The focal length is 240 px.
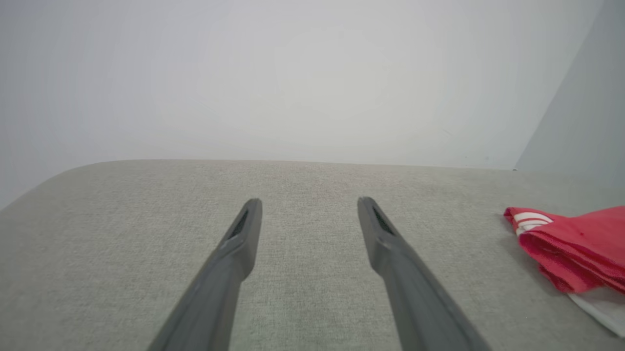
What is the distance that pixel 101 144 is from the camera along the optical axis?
20.08 inches

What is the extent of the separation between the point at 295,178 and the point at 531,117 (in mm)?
678

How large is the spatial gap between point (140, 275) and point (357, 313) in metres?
0.18

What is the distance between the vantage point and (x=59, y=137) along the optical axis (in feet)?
1.62

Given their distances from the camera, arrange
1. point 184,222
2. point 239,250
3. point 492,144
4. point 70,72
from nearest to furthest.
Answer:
point 239,250
point 184,222
point 70,72
point 492,144

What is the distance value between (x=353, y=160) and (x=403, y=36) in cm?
28.6

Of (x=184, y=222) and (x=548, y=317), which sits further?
(x=184, y=222)

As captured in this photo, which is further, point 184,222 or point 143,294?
point 184,222

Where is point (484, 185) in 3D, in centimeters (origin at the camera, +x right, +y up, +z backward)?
(27.5, -3.2, -37.2)

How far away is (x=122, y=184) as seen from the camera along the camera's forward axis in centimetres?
32.8

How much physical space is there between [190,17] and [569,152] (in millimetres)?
907

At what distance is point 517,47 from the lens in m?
0.52

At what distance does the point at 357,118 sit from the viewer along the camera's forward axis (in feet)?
1.82

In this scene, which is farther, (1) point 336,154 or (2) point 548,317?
(1) point 336,154

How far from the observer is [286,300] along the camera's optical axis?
0.19 metres

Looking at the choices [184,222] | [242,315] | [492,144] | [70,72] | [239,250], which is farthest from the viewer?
[492,144]

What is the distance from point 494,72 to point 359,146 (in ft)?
1.15

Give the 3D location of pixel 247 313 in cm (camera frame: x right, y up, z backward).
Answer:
(-4.5, -11.0, -17.7)

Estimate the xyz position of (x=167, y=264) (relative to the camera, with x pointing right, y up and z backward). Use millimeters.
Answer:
(-125, -88, -211)

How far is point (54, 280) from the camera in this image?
193mm

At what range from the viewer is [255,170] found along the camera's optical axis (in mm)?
374

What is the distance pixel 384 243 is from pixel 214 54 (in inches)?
19.15

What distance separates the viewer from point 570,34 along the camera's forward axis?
0.51 meters
